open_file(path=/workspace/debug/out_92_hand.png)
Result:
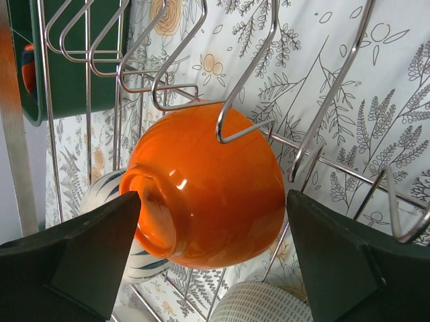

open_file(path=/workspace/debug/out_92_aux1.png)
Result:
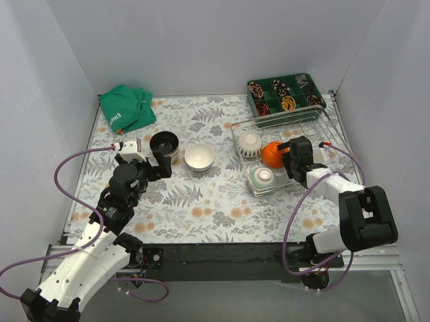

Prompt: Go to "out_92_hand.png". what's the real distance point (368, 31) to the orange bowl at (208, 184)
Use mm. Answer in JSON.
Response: {"answer_mm": 110}

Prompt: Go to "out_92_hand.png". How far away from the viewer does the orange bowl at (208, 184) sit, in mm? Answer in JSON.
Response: {"answer_mm": 126}

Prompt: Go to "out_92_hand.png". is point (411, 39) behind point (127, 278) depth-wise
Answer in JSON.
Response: {"answer": false}

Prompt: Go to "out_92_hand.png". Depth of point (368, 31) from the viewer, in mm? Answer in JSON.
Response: {"answer_mm": 130}

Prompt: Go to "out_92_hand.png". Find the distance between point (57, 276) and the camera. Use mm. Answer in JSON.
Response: {"answer_mm": 73}

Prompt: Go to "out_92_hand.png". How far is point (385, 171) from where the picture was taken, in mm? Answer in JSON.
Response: {"answer_mm": 140}

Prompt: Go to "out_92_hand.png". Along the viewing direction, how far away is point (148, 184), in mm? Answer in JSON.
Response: {"answer_mm": 136}

